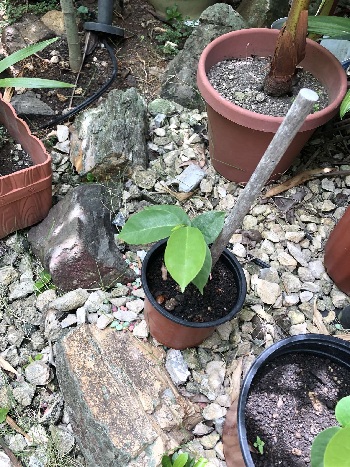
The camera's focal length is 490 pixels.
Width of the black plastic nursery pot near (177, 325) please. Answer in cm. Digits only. 14.9
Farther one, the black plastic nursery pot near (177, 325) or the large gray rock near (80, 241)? large gray rock
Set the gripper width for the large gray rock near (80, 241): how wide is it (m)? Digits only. 0.182
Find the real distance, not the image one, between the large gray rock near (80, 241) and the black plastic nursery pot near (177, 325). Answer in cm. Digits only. 21.3
